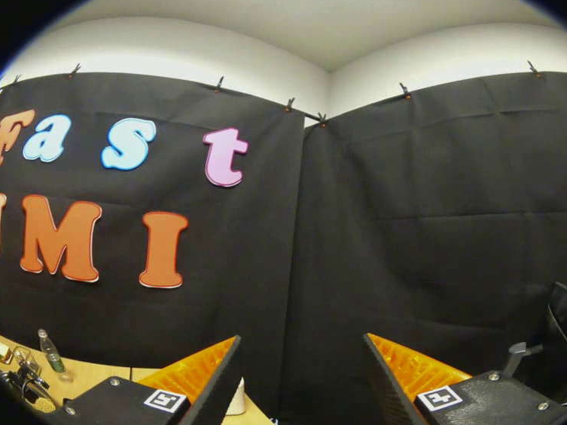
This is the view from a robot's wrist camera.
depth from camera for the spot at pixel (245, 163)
Maybe 1054 millimetres.
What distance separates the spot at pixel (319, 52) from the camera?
About 2370 millimetres from the camera.
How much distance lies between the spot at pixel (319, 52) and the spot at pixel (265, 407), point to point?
That's roughly 3800 millimetres.
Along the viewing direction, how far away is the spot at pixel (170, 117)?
Around 880 millimetres.
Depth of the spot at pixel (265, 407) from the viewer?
982 millimetres or so.
